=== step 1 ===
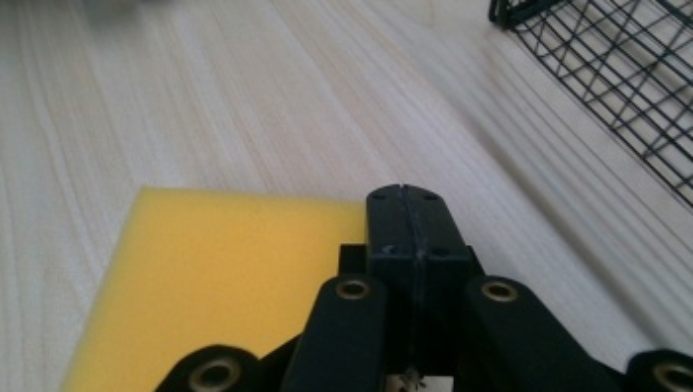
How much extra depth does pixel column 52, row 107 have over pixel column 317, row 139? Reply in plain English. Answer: The distance from the camera to pixel column 52, row 107 minus the distance to pixel column 317, row 139 comes out to 0.028 m.
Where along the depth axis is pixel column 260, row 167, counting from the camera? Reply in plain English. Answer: From the viewpoint of this photo, pixel column 260, row 167 is 0.157 m away.
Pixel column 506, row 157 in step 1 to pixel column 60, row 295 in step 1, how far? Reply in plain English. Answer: The distance separating pixel column 506, row 157 in step 1 and pixel column 60, row 295 in step 1 is roughly 0.158 m.
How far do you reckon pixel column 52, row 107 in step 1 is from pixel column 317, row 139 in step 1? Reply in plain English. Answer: The segment joining pixel column 52, row 107 in step 1 and pixel column 317, row 139 in step 1 has a length of 0.121 m.
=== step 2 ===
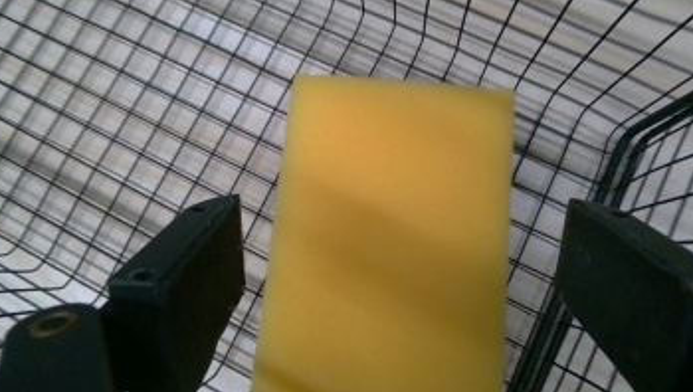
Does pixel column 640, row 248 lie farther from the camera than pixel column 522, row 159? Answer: No
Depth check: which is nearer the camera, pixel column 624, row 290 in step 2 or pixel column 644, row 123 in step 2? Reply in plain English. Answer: Between pixel column 624, row 290 in step 2 and pixel column 644, row 123 in step 2, the lens is nearest to pixel column 624, row 290 in step 2.
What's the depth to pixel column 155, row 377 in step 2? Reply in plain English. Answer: Relative to the camera, pixel column 155, row 377 in step 2 sits at a depth of 0.067 m.
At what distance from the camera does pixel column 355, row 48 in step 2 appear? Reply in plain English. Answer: Measured from the camera, pixel column 355, row 48 in step 2 is 0.172 m away.
